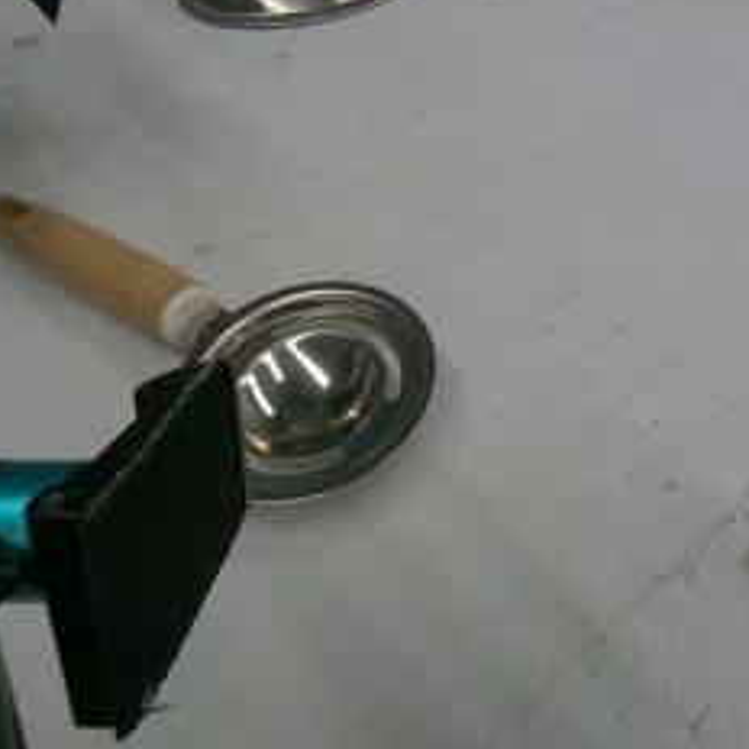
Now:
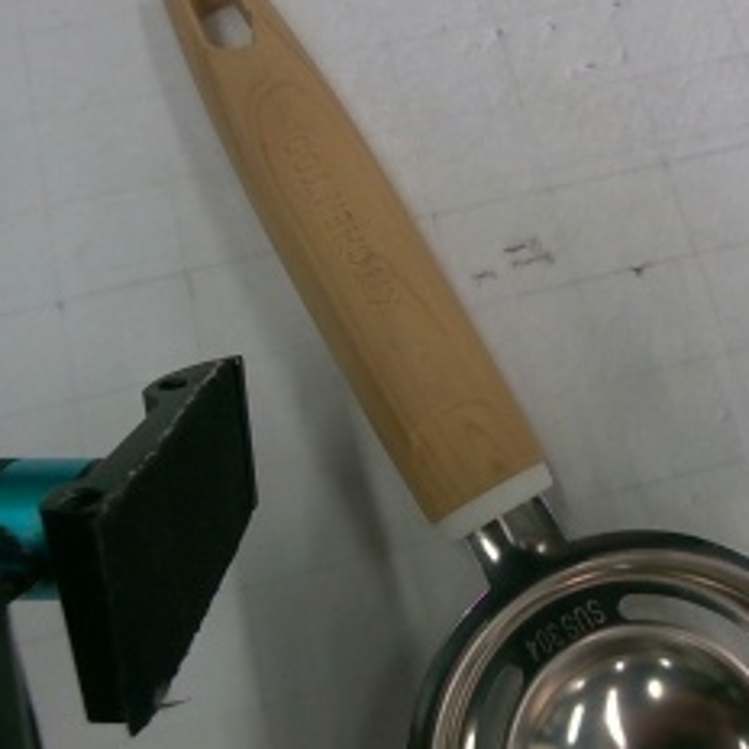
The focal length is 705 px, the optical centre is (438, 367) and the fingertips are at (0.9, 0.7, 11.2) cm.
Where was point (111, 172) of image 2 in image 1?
out of view
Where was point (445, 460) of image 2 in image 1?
[151, 297]
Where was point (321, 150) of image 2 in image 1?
[72, 228]
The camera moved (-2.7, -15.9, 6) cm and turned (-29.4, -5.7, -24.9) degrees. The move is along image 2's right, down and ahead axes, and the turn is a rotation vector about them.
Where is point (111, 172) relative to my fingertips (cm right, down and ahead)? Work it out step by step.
Match in image 1: out of view, so can't triangulate
Estimated depth: about 13.6 cm
Right of the camera = (x - centre x) * depth / focal length = (111 - 438) * 13.6 / 705 = -6.3 cm
Down from the camera = (y - centre y) * depth / focal length = (172 - 367) * 13.6 / 705 = -3.8 cm
From the fingertips = (right, down, depth) - fingertips = (-6.3, -3.8, 13.6) - (0.9, 0.7, 11.2) = (-7.2, -4.5, 2.4) cm
Between the fingers? no
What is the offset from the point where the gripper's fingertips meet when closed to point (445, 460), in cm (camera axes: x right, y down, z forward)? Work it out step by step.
Match in image 1: (151, 297)
Lens distortion: small
With the camera's turn undone = (151, 297) rotated by (29.4, 5.7, 24.9) degrees = (324, -244)
Shift in y = -244 - 460 = -704 px
Pixels from centre = -244 - 367 = -611 px
Depth = (focal length * move down - pixels from centre * move ahead) / shift = (705 * (-15.9) - (-611) * 6) / (-704) = (-11209.5 - (-3666)) / (-704) = -7543.5 / (-704) = 10.7 cm
Right of the camera = (x - centre x) * depth / focal length = (445 - 438) * 10.7 / 705 = 0.1 cm
Down from the camera = (y - centre y) * depth / focal length = (460 - 367) * 10.7 / 705 = 1.4 cm
From the fingertips = (right, down, depth) - fingertips = (0.1, 1.4, 10.7) - (0.9, 0.7, 11.2) = (-0.8, 0.7, -0.5) cm
Between the fingers? yes
